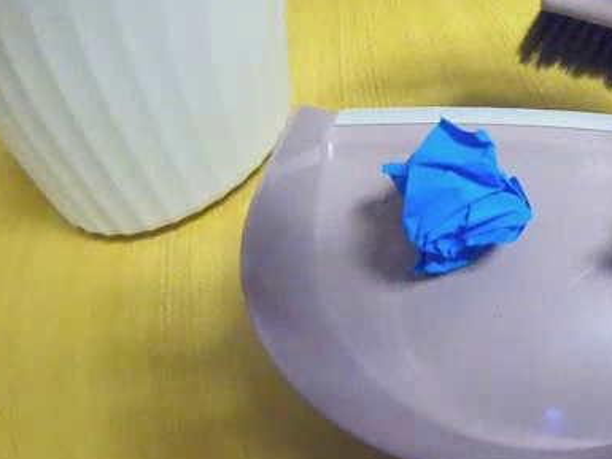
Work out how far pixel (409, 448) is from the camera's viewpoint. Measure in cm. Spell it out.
Twelve centimetres

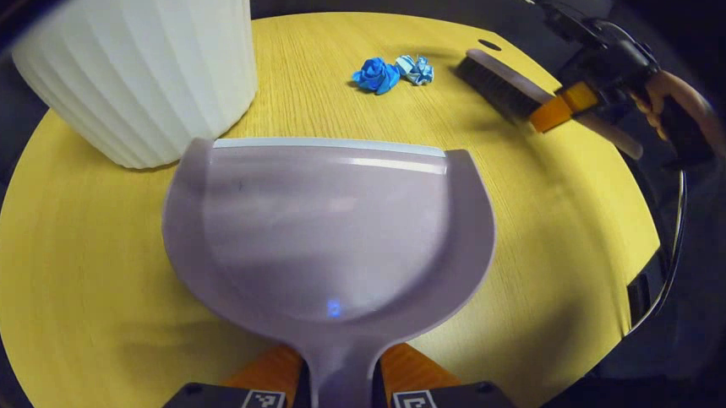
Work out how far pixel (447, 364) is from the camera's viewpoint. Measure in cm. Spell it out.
Fifteen centimetres

